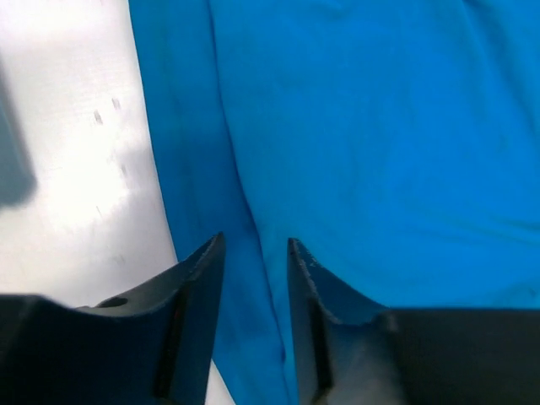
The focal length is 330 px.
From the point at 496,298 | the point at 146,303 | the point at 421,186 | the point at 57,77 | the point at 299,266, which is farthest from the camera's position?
the point at 496,298

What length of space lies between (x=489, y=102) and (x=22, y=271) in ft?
1.152

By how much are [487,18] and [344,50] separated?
0.132m

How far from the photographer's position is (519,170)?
29.2 cm

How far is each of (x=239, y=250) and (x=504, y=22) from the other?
0.908 ft

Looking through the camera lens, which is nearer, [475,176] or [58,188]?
[58,188]

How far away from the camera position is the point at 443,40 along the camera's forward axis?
245 millimetres

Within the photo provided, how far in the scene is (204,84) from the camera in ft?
0.647

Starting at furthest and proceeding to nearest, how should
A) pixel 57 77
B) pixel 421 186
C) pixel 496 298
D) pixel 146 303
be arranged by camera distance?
pixel 496 298, pixel 421 186, pixel 57 77, pixel 146 303

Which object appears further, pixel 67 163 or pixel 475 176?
pixel 475 176

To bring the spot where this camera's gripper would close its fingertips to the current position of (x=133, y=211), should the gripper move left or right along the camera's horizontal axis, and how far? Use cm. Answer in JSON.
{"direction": "left", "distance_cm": 7.3}

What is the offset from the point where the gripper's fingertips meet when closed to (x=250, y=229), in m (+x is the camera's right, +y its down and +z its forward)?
(-0.006, -0.002, 0.066)

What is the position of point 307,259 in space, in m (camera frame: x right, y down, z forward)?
(0.013, 0.019, 0.114)

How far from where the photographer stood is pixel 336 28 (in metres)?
0.218

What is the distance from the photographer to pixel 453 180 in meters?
0.266

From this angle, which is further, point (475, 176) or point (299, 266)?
point (475, 176)

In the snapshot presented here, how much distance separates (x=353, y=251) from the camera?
0.240 metres

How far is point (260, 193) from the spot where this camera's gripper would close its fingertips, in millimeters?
68

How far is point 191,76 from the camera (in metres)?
0.194

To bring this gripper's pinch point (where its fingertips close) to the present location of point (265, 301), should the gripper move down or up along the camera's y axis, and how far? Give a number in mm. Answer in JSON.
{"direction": "down", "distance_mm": 47}

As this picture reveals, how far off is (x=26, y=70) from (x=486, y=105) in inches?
12.65

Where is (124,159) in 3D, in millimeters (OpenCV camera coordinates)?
(-82, -26, 187)

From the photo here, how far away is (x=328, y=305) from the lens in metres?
0.075

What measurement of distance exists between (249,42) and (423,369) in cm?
20.9

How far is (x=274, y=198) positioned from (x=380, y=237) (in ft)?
0.295

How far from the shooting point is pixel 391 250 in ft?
0.825

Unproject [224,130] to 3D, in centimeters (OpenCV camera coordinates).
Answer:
(-2.7, -4.6, 20.4)
